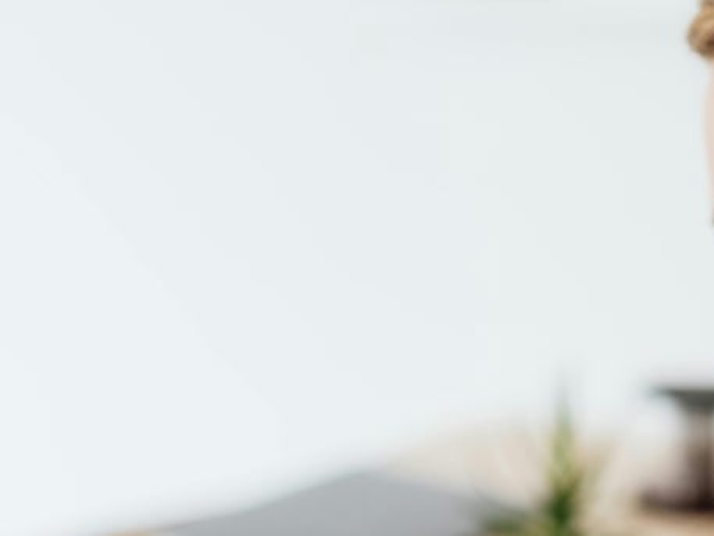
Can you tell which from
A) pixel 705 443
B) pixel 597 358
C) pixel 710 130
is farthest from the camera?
pixel 597 358

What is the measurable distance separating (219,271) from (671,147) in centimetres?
98

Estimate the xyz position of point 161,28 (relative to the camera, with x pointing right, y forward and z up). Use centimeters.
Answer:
(-38, 321, 47)

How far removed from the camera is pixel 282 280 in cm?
313

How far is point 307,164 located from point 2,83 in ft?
2.41

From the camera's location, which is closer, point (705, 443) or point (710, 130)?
point (710, 130)

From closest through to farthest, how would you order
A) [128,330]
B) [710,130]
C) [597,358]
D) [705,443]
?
[710,130], [705,443], [597,358], [128,330]

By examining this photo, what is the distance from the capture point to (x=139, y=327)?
332 cm

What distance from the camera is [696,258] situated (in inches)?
106

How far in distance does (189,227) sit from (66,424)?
56 centimetres

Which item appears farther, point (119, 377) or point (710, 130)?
point (119, 377)

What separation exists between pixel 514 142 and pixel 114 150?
2.90 feet

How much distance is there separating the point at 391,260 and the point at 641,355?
53 cm

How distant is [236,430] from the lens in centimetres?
324

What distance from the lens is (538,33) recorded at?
2.82 meters

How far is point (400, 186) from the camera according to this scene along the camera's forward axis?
9.82 feet

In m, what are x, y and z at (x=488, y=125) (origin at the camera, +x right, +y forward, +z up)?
(0.24, 2.89, 0.26)

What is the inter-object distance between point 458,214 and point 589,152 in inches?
11.4

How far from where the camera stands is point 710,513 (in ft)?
6.63

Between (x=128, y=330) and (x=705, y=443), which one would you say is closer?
(x=705, y=443)

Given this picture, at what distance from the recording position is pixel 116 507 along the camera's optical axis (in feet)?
11.1

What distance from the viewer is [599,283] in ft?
9.20

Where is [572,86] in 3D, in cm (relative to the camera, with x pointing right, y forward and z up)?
(38, 279, 32)
